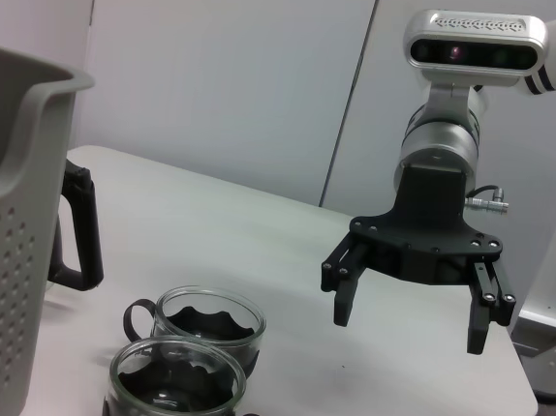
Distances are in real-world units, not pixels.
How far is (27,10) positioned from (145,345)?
0.515m

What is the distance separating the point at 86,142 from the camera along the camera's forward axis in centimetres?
93.1

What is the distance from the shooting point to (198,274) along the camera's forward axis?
560 mm

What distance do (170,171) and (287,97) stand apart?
0.203m

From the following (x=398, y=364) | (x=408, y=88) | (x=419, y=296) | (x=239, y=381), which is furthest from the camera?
(x=408, y=88)

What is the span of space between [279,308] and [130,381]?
0.218 metres

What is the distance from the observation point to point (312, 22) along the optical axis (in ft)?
2.762

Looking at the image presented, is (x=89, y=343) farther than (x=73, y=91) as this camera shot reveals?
Yes

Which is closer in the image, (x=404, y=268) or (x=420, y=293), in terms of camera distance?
(x=404, y=268)

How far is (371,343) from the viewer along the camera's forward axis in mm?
511

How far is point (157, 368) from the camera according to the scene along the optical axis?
1.171ft

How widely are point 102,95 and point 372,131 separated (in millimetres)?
411

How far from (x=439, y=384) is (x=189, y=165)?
56.4cm

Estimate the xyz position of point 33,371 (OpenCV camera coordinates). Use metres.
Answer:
(-0.154, 0.104, 0.373)

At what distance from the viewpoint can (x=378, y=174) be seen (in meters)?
0.899

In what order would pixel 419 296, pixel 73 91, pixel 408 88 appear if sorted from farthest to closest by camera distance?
pixel 408 88
pixel 419 296
pixel 73 91

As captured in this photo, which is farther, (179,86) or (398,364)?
(179,86)

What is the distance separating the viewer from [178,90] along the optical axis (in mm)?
891

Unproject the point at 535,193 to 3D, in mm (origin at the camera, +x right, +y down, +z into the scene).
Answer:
(376, -22, 872)

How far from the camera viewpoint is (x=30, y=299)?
0.956 feet

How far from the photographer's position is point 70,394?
1.184 feet

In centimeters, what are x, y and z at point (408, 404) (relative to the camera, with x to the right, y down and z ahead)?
(9.6, 14.6, 43.6)

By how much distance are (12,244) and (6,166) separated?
4.1 centimetres
